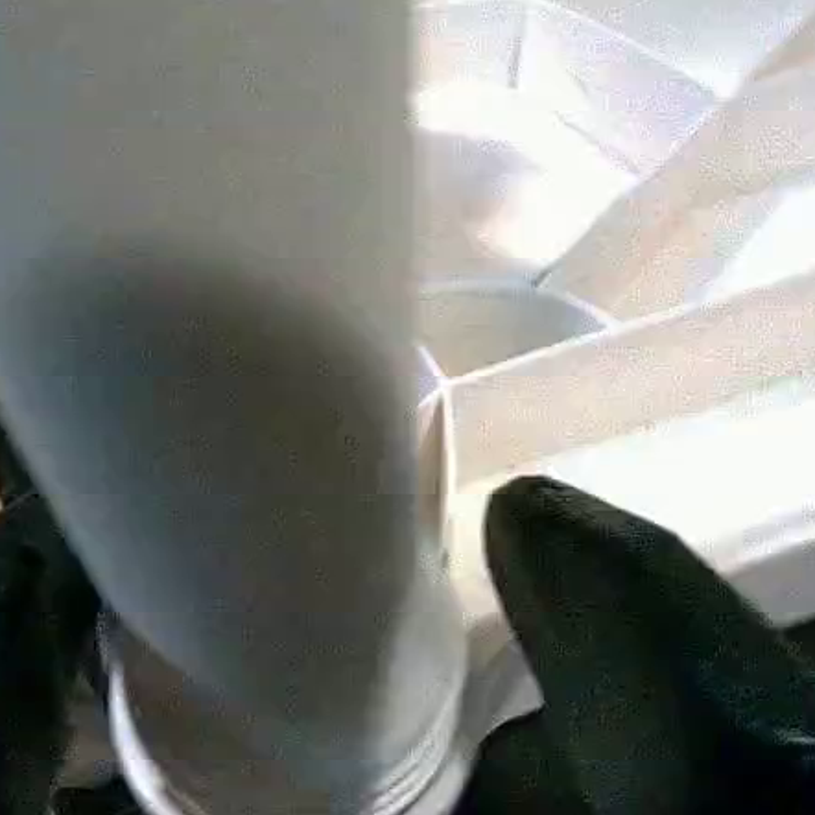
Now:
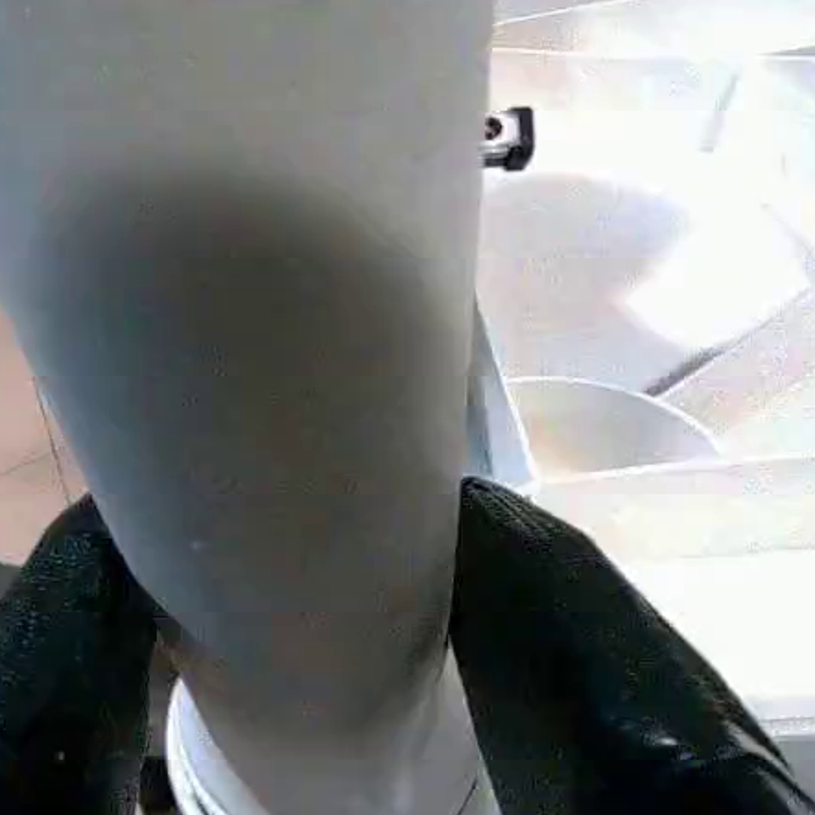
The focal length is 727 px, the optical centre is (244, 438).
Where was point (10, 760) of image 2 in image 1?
on the gripper
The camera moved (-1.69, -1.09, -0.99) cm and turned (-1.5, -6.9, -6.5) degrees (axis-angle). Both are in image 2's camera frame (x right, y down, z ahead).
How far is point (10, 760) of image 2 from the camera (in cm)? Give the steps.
Same point in image 1: it moves with the camera, so can't triangulate
Depth ≈ 6.4 cm
